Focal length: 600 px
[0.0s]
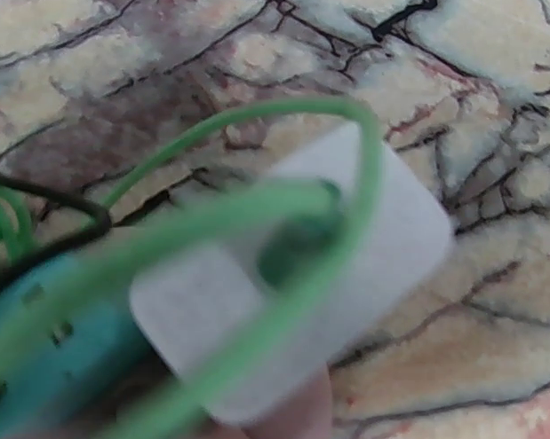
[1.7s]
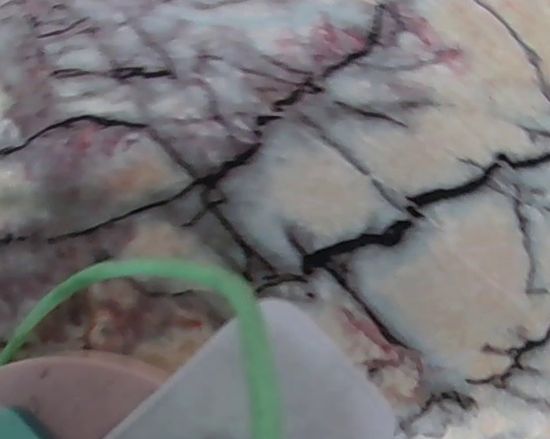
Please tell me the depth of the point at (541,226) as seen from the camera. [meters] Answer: 0.186 metres
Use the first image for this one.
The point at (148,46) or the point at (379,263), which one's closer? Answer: the point at (379,263)
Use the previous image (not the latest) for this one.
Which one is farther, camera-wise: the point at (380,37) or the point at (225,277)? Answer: the point at (380,37)
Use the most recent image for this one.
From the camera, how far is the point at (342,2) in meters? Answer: 0.192 metres
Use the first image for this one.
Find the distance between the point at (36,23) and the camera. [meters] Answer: 0.203 metres
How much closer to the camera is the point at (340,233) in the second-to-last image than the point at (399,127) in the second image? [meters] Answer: 0.085 metres
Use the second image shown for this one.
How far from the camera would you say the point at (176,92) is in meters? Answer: 0.179 metres
